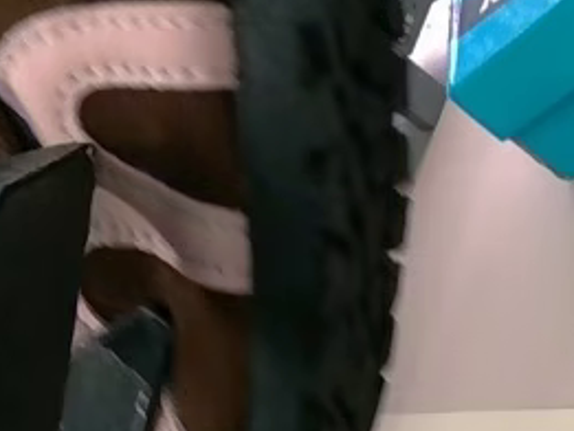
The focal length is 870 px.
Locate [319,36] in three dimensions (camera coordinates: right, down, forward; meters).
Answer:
(0.004, -0.021, 0.100)

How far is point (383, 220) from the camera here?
0.118m

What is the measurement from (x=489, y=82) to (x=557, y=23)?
0.047 m

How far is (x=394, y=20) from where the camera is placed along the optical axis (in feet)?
0.383

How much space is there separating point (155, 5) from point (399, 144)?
0.130ft

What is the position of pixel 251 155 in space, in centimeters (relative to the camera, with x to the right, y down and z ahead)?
(-0.4, -0.7, 10.5)

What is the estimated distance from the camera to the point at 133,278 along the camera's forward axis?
0.125m

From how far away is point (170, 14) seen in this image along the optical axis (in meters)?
0.104

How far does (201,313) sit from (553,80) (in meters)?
0.362

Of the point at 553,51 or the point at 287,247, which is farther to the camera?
the point at 553,51

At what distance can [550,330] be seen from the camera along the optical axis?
426 millimetres

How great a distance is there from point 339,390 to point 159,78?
4.6 cm

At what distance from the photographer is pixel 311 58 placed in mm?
100

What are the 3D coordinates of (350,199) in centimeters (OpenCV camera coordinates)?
(0.8, -0.2, 10.9)

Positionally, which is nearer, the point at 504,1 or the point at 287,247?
the point at 287,247

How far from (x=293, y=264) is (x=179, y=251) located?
19 millimetres

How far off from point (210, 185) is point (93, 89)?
0.76 inches

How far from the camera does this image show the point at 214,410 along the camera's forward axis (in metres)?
0.123

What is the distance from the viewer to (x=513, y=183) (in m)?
0.528

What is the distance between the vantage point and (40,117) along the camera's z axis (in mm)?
115
